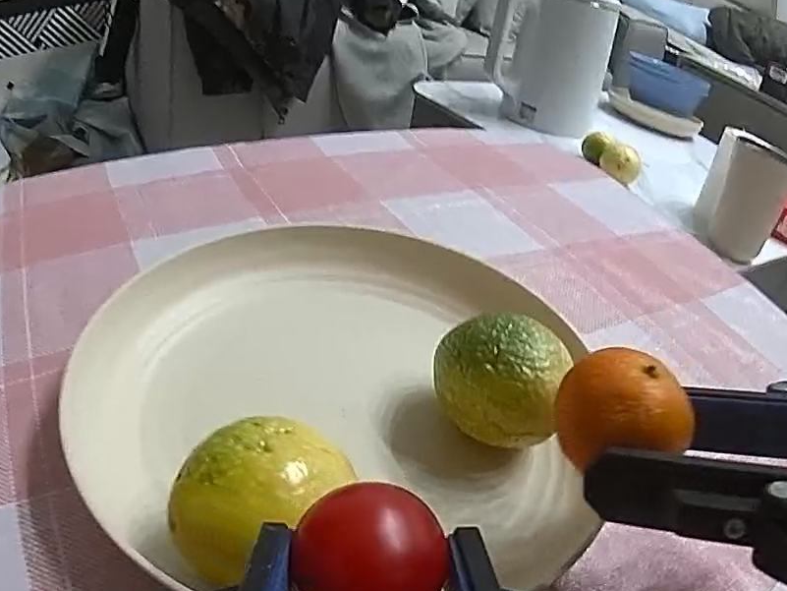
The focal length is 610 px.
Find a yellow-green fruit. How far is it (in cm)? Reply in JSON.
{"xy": [252, 472], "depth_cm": 14.3}
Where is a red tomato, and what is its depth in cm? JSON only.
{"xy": [366, 561], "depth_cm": 10.6}
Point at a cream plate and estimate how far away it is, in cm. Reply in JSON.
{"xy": [317, 325], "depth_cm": 25.6}
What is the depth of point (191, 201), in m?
0.339
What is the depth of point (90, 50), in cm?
138.7
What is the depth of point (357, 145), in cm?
42.9
